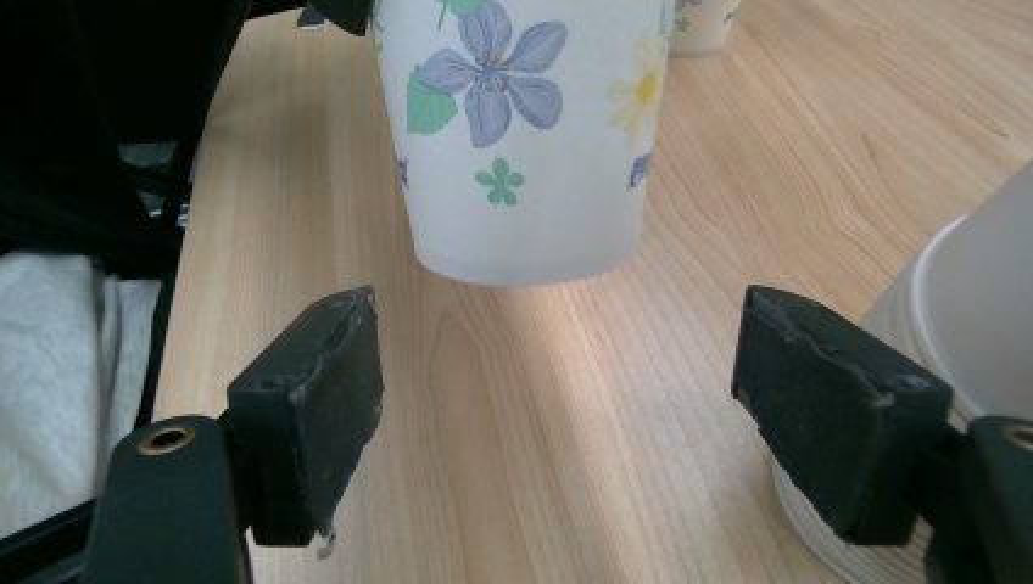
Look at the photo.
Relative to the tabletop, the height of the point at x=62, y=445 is 19mm.
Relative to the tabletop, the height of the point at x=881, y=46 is 0mm.
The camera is 190mm above the tabletop.
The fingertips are 94mm off the tabletop.
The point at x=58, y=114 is 27mm above the tabletop.
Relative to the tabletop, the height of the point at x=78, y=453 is 17mm.
